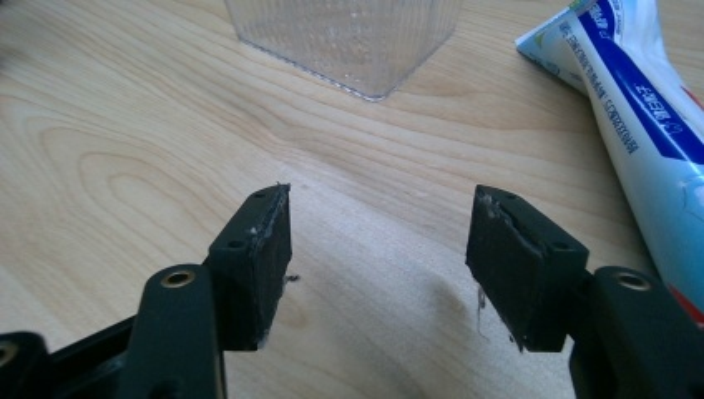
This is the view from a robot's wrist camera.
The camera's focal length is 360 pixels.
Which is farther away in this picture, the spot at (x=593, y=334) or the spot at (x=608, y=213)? the spot at (x=608, y=213)
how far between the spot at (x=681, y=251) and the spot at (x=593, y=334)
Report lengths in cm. roughly 5.5 cm
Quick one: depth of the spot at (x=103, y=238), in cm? roughly 13.2 cm
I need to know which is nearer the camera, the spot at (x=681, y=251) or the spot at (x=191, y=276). the spot at (x=191, y=276)
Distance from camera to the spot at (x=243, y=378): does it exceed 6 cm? yes
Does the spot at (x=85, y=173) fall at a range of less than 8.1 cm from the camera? no
